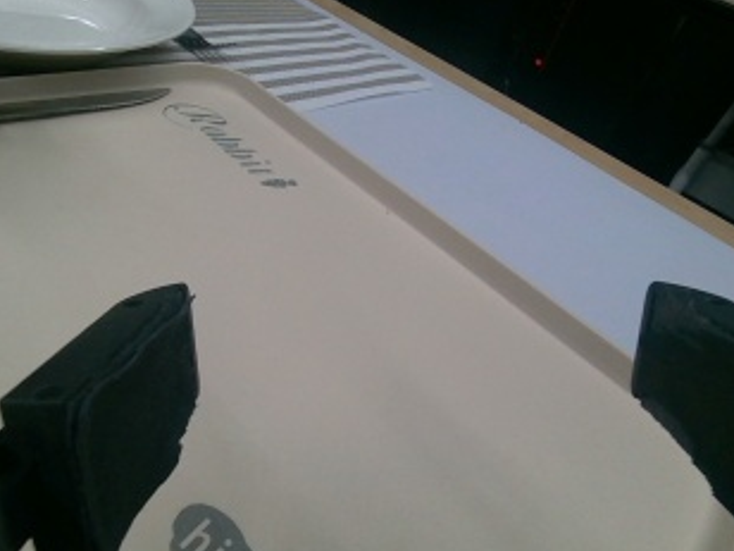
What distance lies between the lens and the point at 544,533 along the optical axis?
174 millimetres

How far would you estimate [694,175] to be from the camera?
4.954 feet

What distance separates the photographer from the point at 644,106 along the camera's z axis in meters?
1.566

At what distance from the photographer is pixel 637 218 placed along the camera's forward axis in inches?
14.61

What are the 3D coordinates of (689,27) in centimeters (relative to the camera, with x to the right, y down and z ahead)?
(89.7, -68.9, 142.0)

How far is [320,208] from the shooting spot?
10.93 inches

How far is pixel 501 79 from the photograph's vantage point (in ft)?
6.054

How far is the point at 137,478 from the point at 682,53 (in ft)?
5.864

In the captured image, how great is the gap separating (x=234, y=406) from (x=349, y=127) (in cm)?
24.0

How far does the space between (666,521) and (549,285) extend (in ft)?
0.419

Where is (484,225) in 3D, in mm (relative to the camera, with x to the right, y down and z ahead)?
(72, -30, 314)

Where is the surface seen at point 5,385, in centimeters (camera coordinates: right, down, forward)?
(-11.4, 3.5, 16.3)

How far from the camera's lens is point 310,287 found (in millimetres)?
232

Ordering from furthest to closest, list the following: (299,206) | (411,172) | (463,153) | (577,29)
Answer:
(577,29) → (463,153) → (411,172) → (299,206)

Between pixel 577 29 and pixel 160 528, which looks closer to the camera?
pixel 160 528

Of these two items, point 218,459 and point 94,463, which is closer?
point 94,463

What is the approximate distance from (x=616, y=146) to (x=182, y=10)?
63.93 inches

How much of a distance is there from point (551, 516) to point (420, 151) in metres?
0.254

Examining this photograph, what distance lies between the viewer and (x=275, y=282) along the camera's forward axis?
228mm

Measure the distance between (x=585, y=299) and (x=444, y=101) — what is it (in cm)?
23.5

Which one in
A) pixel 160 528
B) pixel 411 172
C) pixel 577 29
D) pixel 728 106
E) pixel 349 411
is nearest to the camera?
pixel 160 528

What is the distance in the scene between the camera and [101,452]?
2.43 inches

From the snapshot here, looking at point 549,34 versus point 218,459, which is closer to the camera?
point 218,459
